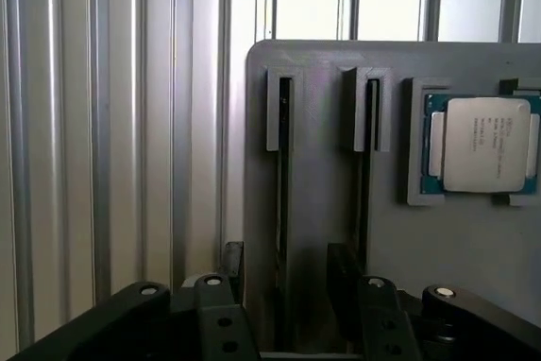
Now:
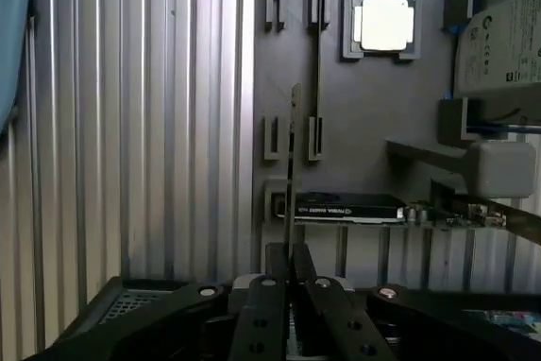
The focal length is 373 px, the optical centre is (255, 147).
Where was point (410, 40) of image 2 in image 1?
[531, 173]
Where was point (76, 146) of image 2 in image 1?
out of view
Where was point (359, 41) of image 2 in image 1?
[438, 175]
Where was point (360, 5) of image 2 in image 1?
[441, 110]
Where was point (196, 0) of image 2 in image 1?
[146, 87]
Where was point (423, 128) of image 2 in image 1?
[539, 313]
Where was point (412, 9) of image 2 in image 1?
[536, 118]
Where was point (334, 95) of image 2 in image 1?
[386, 260]
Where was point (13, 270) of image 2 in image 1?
out of view
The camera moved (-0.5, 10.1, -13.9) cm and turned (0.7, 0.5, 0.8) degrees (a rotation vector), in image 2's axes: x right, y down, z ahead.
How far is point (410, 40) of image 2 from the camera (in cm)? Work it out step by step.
Same point in image 1: (531, 173)
Lens distortion: small
With the camera's turn undone = (531, 173) rotated by (-0.7, -0.5, -0.8) degrees = (527, 174)
Parallax in y = 174 - 40 = 134 px
Pixels from centre = 174 - 147 = 27 px
Depth = (focal length × move down - pixels from centre × move ahead) / parallax = (373 × 10.1 - 27 × (-13.9)) / 134 = (3767.3 - (-375.3)) / 134 = 4142.6 / 134 = 30.9 cm
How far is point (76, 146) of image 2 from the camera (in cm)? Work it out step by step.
Same point in image 1: out of view, so can't triangulate
Estimated depth ≈ 32.9 cm
